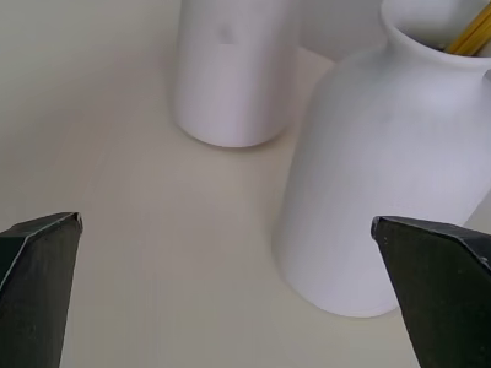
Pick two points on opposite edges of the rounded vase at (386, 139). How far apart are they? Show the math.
Physical size ≈ 7.9 cm
Edges: (316, 85), (475, 208)
Size in pixels = √((475 − 316)² + (208 − 85)²) = 201 px
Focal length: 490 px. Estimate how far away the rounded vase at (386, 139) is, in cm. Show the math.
Distance from the camera = focal length × physical size ÷ size in pixels = 490 × 7.9 ÷ 201 = 19.3 cm
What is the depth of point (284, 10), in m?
0.259
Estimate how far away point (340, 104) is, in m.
0.182
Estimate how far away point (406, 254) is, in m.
0.091
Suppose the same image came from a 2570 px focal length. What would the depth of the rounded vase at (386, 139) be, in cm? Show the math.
Distance from the camera = focal length × physical size ÷ size in pixels = 2570 × 7.9 ÷ 201 = 101.0 cm
